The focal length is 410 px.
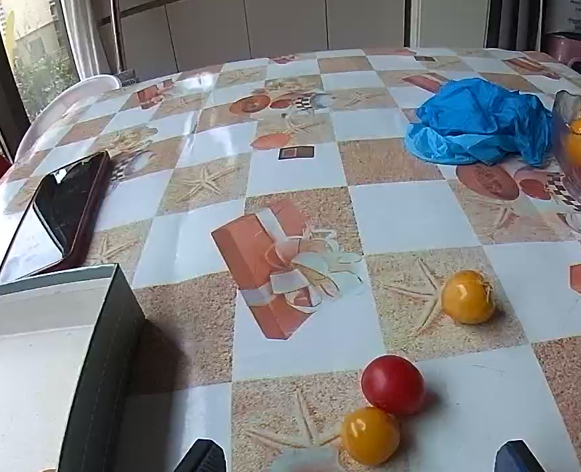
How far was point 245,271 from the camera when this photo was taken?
0.687 ft

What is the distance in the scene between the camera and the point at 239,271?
210 millimetres

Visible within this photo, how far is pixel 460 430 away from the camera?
12.8 centimetres

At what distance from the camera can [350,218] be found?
23.3cm

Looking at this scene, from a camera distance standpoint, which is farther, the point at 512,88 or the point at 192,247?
the point at 512,88

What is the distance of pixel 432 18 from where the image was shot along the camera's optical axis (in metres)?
1.28

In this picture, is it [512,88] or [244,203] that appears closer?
[244,203]

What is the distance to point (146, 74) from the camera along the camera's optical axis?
4.876 feet

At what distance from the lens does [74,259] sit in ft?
0.81

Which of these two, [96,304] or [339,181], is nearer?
[96,304]

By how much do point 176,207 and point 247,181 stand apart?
0.05m

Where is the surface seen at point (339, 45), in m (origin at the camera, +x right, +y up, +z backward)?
(0.155, 0.747, -1.469)

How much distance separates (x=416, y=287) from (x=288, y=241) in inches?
2.91

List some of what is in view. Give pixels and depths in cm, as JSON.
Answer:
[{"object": "phone", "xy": [58, 215], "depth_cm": 28.6}, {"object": "red tomato", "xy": [393, 384], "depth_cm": 12.9}, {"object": "small yellow tomato", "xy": [370, 436], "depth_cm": 11.7}, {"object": "white tray", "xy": [102, 359], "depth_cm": 14.8}, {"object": "larger yellow tomato", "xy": [466, 297], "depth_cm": 15.6}]

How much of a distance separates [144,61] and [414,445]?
5.452 feet

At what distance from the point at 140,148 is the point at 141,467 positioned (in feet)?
0.99

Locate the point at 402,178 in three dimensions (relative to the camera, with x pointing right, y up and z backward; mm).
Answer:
(71, 40, -261)

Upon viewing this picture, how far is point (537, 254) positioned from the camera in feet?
0.63
